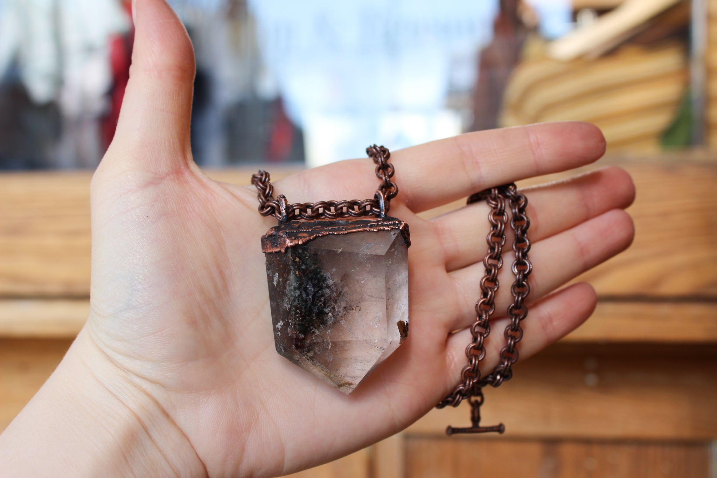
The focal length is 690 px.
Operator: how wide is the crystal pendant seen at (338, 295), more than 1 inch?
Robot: Yes
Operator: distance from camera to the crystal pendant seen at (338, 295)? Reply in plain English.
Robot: Looking through the camera, the crystal pendant seen at (338, 295) is about 7.5 inches away.
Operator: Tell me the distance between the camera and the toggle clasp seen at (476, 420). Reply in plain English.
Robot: The z-distance from the camera to the toggle clasp seen at (476, 420) is 8.9 inches.
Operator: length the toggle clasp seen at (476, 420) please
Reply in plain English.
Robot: The physical length of the toggle clasp seen at (476, 420) comes to roughly 0.7 inches.
